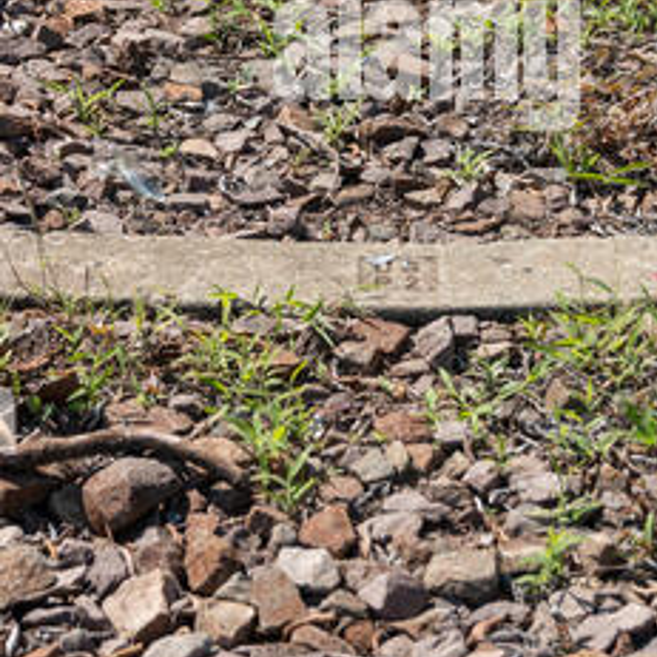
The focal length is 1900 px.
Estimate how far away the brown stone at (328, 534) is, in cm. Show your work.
Opposite edges: (299, 534), (356, 534)
Real size: about 8.2 cm
Size in pixels = 356 - 299 = 57 px
Depth = focal length * real size / size in pixels = 1900 * 8.2 / 57 = 273.3 cm
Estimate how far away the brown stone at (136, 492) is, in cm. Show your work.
Opposite edges: (86, 519), (172, 468)
Real size: about 14.5 cm
Size in pixels = sqrt((172 - 86)^2 + (519 - 468)^2) = 100 px
Depth = focal length * real size / size in pixels = 1900 * 14.5 / 100 = 275.5 cm
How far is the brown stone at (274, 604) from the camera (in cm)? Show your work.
Opposite edges: (271, 565), (271, 635)
Real size: about 9.4 cm
Size in pixels = 635 - 565 = 70 px
Depth = focal length * real size / size in pixels = 1900 * 9.4 / 70 = 255.1 cm
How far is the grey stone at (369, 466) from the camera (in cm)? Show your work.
Opposite edges: (349, 467), (393, 467)
Real size: about 6.6 cm
Size in pixels = 393 - 349 = 44 px
Depth = focal length * real size / size in pixels = 1900 * 6.6 / 44 = 285.0 cm
